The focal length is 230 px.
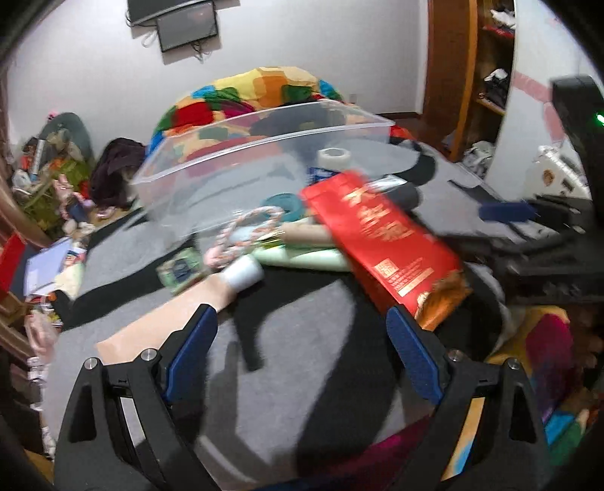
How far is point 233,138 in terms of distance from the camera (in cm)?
30.3

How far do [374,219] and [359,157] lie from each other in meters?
0.099

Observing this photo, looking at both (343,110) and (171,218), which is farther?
(343,110)

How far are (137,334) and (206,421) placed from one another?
0.075m

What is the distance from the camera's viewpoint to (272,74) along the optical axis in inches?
29.19

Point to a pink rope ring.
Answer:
(245, 230)

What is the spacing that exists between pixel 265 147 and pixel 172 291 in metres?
0.140

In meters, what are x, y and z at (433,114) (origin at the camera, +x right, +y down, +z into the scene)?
(1.330, -1.307, 1.799)

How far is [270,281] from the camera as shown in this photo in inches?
6.48

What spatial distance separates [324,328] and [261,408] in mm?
61

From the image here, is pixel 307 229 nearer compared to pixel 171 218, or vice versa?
pixel 307 229

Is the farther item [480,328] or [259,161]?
[259,161]

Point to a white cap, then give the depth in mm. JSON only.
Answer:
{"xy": [244, 274], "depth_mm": 151}

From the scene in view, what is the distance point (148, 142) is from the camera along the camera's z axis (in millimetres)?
1351

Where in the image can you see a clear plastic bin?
(264, 151)

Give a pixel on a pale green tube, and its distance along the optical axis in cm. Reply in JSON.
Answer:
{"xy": [302, 258], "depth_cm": 16.2}

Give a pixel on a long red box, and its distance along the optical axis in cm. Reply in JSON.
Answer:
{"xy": [381, 241], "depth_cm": 13.9}

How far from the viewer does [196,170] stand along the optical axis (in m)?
0.175

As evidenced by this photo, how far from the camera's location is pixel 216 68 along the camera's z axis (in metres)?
1.195

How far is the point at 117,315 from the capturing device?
5.75 inches

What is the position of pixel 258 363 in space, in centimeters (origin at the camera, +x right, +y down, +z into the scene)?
(-2.6, 6.9, 12.0)

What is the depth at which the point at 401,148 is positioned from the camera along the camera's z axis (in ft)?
1.030

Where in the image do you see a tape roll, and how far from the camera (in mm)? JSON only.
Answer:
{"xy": [334, 156], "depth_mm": 212}
